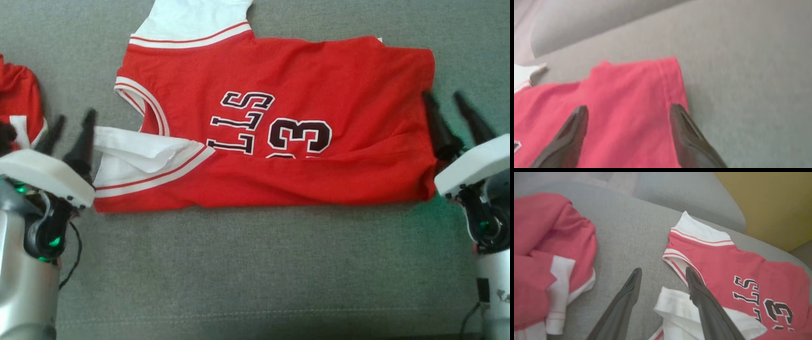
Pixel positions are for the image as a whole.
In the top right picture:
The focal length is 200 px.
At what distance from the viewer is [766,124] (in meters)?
0.17

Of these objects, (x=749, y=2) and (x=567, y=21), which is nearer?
(x=749, y=2)

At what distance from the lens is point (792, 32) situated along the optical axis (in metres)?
0.22

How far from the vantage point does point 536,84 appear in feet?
0.98

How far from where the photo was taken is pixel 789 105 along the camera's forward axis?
0.557 feet

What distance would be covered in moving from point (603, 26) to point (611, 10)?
42 millimetres

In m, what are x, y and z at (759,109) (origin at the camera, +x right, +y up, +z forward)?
(0.075, -0.020, 0.173)

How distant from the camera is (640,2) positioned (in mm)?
480

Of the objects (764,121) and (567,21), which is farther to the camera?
(567,21)

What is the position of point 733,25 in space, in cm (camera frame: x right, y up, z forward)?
(7.7, 6.6, 24.9)

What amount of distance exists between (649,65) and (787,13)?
16.5cm

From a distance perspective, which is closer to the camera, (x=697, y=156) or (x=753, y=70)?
(x=697, y=156)

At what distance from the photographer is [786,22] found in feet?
0.75

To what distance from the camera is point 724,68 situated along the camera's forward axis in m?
0.21

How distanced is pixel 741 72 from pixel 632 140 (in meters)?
0.12

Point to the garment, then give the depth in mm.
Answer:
(629,86), 171 mm

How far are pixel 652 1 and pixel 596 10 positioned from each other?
0.467ft

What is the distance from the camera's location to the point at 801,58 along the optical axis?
0.20 m
